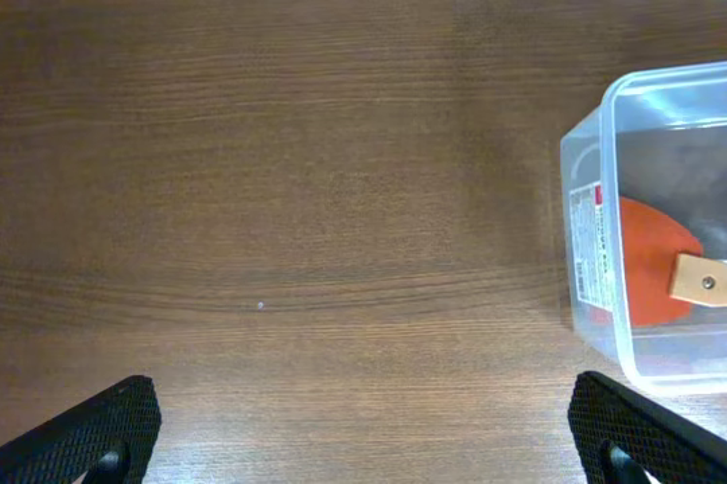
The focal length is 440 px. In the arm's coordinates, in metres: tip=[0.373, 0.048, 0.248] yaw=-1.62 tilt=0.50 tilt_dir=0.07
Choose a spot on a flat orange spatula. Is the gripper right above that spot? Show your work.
Flat orange spatula: at (653, 262)
Going straight down, the gripper lands at: (387, 297)
Error right in the image ≈ 0.202 m
Error up in the image ≈ 0.029 m
Image right, in the arm's axes = (cos(yaw), sin(yaw)) = (cos(-1.62), sin(-1.62)) = (-0.049, -0.999)
Image up, in the arm's axes = (-sin(yaw), cos(yaw)) = (0.999, -0.049)
Move = error right * image right + error up * image up = 0.202 * (-0.049, -0.999) + 0.029 * (0.999, -0.049) = (0.019, -0.203) m
Target = tip + move = (0.373, 0.048) + (0.019, -0.203) = (0.392, -0.155) m
Distance to move = sqrt(0.019^2 + (-0.203)^2) = 0.204 m
Lined up (within 0.02 m)? 0.204 >= 0.02, so no
